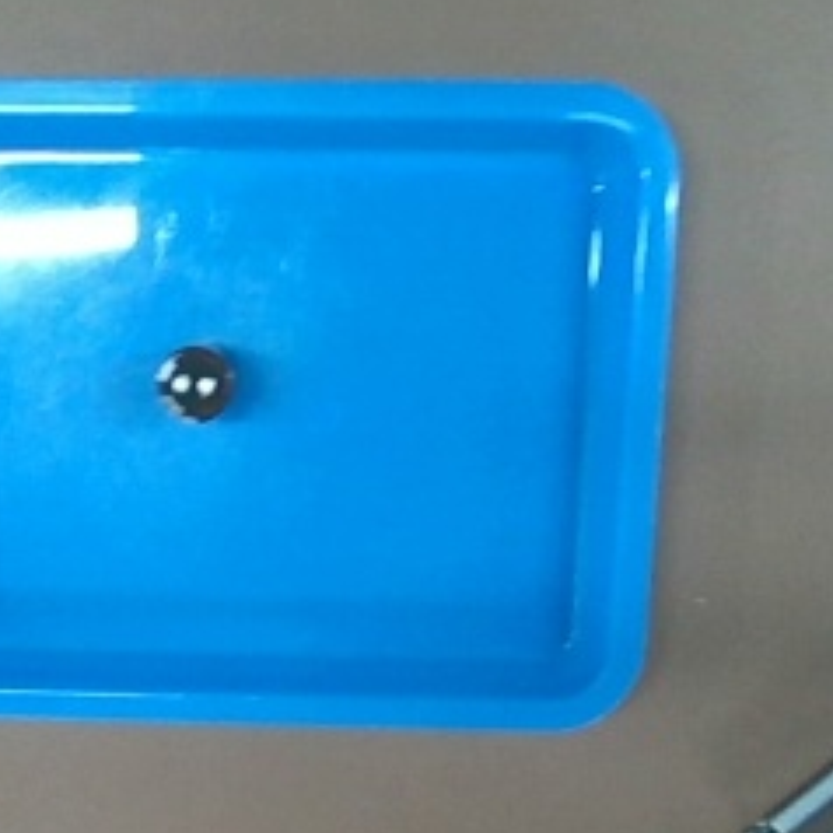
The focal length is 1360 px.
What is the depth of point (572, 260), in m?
0.570
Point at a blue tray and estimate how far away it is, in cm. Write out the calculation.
Pixel: (414, 278)
Edges: (252, 719), (264, 86)
Size in the image = sqrt((264 - 252)^2 + (719 - 86)^2) = 633 px
Physical size: about 26.0 cm
Distance = focal length * physical size / size in the image = 1360 * 26.0 / 633 = 55.9 cm
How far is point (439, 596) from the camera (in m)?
0.603
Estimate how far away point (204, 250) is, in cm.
57.5
